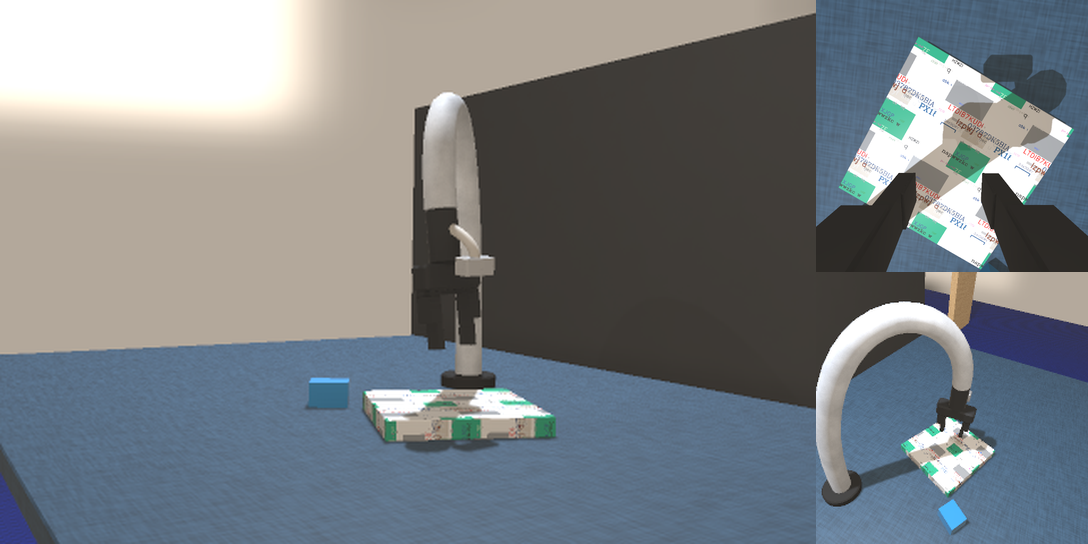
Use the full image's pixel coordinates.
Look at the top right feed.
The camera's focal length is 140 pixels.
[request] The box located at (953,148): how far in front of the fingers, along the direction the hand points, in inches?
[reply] about 2.9 in
